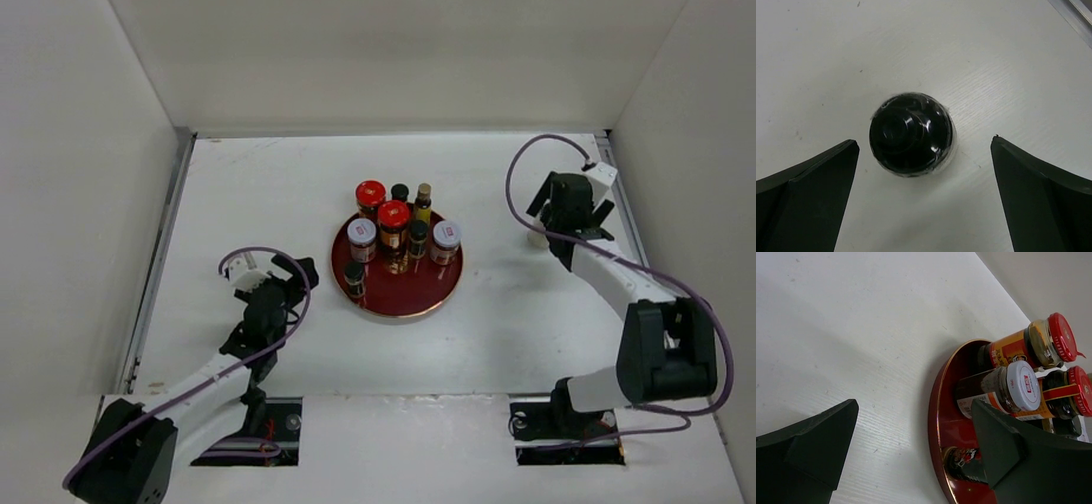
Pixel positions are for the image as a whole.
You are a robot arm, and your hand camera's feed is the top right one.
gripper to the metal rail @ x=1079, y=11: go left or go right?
Going by the photo, right.

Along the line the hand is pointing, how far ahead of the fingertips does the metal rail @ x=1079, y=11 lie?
Something like 19.4 centimeters.

